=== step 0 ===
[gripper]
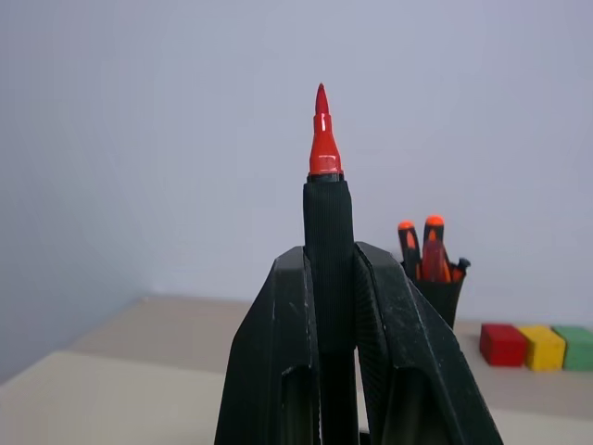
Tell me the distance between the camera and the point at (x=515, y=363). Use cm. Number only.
45.1
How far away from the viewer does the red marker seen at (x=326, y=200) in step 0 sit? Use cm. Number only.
9.5
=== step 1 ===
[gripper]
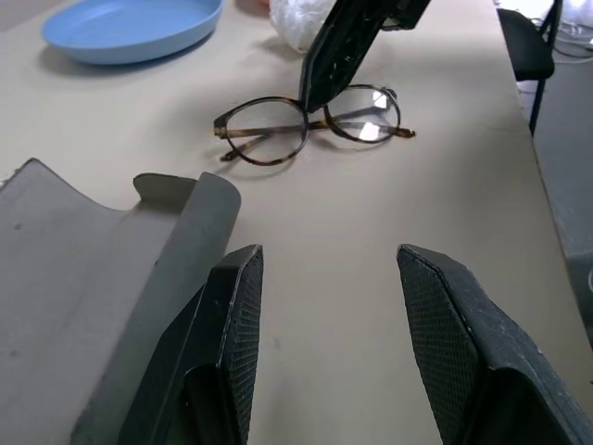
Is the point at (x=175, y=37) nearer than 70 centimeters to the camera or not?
Yep.
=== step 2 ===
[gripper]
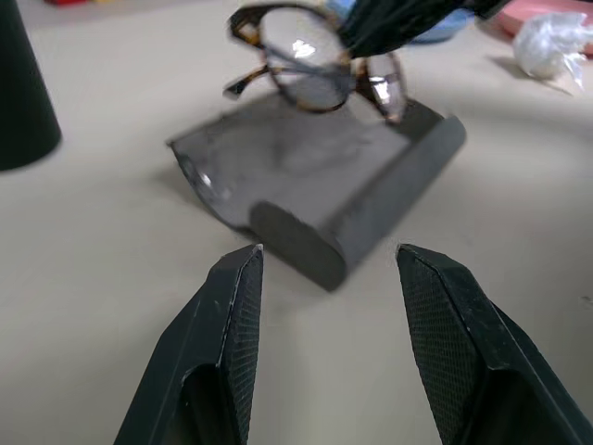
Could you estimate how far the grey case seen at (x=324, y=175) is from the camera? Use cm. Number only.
22.7
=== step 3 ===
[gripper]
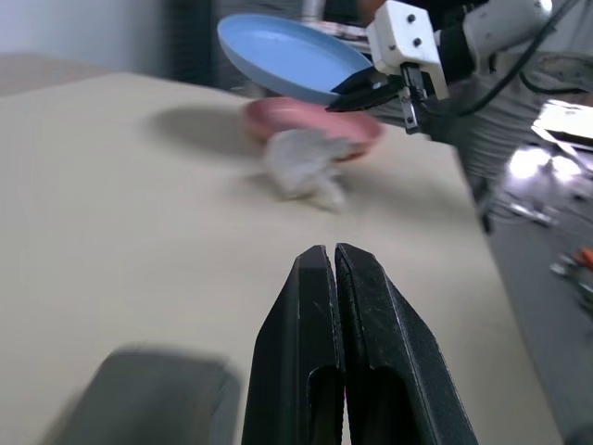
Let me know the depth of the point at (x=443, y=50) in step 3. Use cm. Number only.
31.0
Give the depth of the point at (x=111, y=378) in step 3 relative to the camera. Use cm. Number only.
13.8
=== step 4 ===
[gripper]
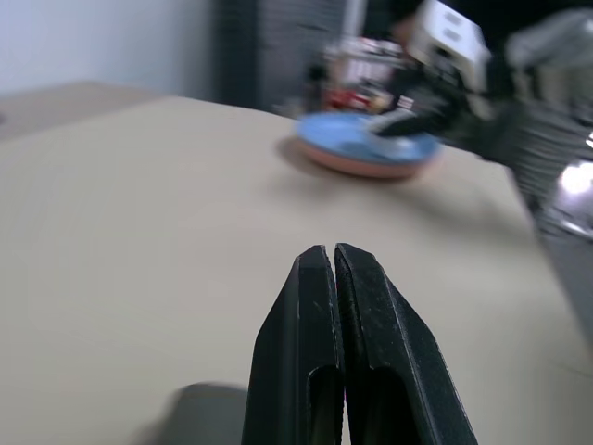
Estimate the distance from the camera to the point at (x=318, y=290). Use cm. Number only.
7.3
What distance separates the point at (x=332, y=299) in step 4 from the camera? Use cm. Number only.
7.1
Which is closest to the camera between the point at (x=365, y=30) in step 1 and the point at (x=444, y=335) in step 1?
point at (x=444, y=335) in step 1
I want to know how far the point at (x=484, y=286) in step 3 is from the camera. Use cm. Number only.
27.1
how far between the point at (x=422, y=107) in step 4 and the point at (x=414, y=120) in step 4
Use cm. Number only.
1.5
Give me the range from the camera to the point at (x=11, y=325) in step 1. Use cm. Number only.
16.8
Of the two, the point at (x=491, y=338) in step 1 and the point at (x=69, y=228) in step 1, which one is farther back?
point at (x=69, y=228) in step 1
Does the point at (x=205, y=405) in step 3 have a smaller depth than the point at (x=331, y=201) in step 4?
Yep.
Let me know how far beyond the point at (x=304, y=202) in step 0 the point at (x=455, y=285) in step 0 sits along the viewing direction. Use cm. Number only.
33.8
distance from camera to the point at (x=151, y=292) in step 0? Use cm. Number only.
66.2
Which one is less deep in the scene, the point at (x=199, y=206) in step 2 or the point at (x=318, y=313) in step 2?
point at (x=318, y=313) in step 2
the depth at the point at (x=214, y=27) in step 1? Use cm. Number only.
37.9
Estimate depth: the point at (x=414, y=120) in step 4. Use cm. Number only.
39.2
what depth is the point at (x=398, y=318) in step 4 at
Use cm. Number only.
6.8
